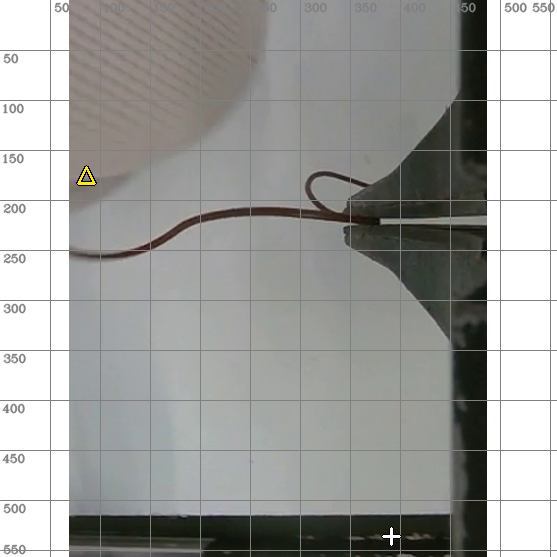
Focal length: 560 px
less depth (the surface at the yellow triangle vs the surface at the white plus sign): surface at the yellow triangle
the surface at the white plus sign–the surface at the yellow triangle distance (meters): 0.32
